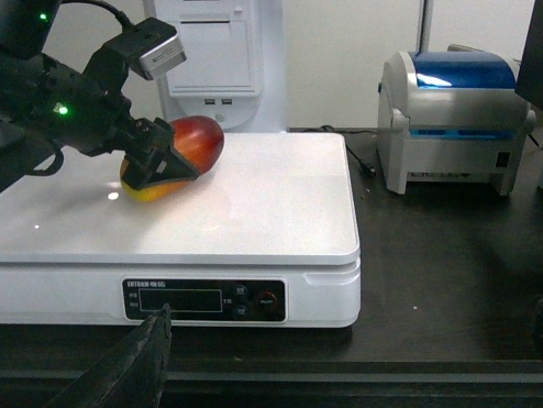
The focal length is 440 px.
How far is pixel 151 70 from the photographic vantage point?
14.21 inches

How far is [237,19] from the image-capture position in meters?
0.58

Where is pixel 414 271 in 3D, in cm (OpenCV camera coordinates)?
(15.4, 7.2, 46.6)

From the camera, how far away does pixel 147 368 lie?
89 millimetres

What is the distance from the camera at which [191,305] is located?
1.224ft

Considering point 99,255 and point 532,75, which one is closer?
point 99,255

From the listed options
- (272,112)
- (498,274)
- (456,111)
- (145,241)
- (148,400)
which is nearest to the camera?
(148,400)

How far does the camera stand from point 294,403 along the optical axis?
37.5cm

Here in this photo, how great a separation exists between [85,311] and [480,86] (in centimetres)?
50.9

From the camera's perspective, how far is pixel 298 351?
14.74 inches

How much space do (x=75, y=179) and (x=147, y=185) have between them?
0.13 metres

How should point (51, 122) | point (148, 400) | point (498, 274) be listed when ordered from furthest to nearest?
point (498, 274) > point (51, 122) > point (148, 400)

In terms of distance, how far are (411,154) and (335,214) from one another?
0.771 ft

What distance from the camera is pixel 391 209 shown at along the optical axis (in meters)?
0.58

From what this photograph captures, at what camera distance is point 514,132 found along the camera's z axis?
0.56 meters

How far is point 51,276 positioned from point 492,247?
452 mm

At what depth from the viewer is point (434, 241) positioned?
51.5cm

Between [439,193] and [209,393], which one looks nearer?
[209,393]

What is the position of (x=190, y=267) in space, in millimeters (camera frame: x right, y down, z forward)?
(-64, 52, 362)

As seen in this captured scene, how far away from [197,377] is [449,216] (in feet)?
1.21

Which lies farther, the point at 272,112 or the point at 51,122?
the point at 272,112

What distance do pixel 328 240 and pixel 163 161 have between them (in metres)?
0.16

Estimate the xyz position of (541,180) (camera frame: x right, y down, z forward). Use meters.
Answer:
(0.387, -0.033, 0.615)
